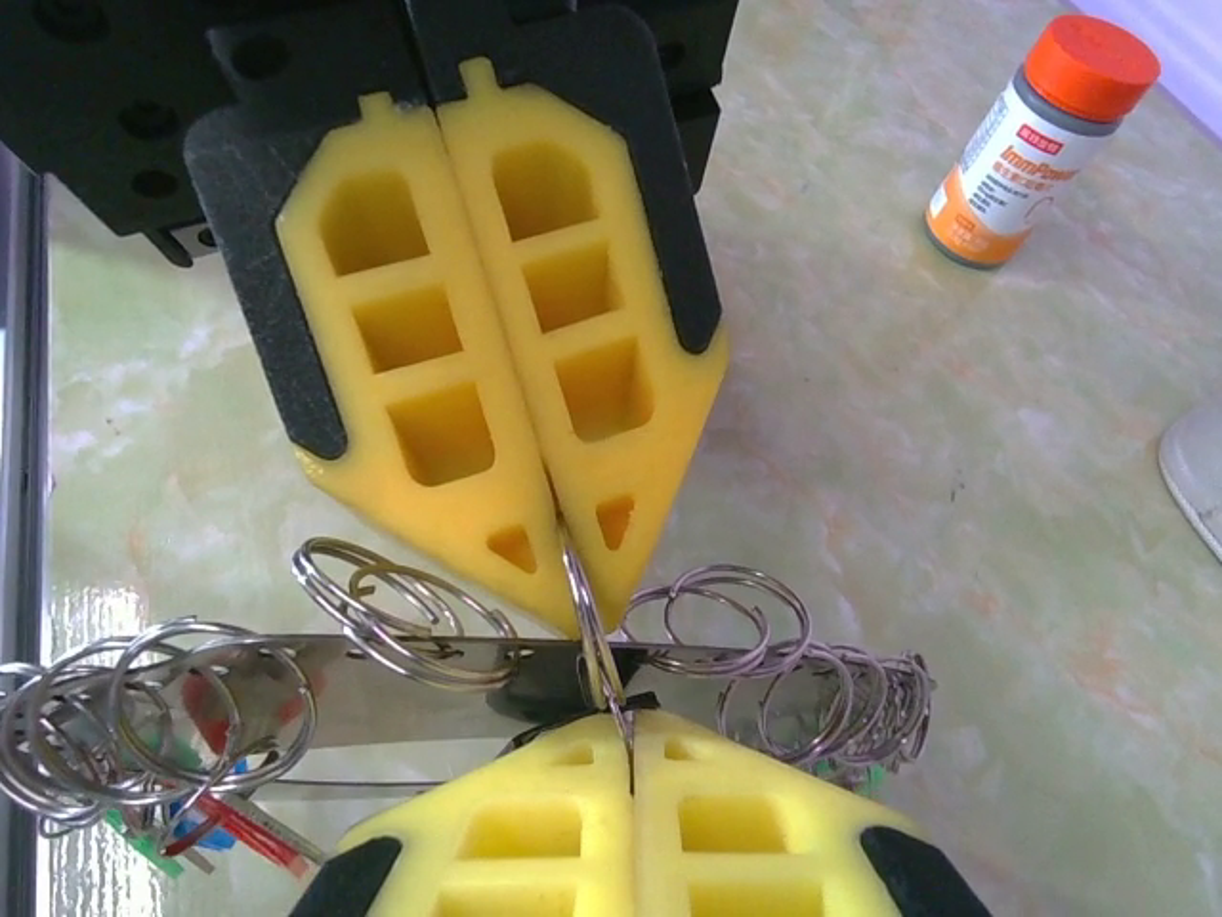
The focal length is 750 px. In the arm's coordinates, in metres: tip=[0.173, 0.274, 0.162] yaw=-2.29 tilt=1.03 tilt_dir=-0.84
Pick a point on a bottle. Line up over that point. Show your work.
Bottle: pixel (1083, 75)
Going straight down, the gripper lands at: (531, 867)
Gap right in the image ≈ 0.208 m
Gap up in the image ≈ 0.283 m
Image right, in the arm's axes = (cos(yaw), sin(yaw)) = (cos(-2.29), sin(-2.29)) = (-0.659, -0.752)
Image up, in the arm's axes = (-sin(yaw), cos(yaw)) = (0.752, -0.659)
Move = gap right · image right + gap up · image up = 0.208 · (-0.659, -0.752) + 0.283 · (0.752, -0.659) = (0.076, -0.343) m
New position = tip + move = (0.173, 0.274) + (0.076, -0.343) = (0.249, -0.069) m
Length of the move = √(0.076² + (-0.343)²) = 0.351 m
Lined up already (within 0.02 m)? 0.351 ≥ 0.02, so no
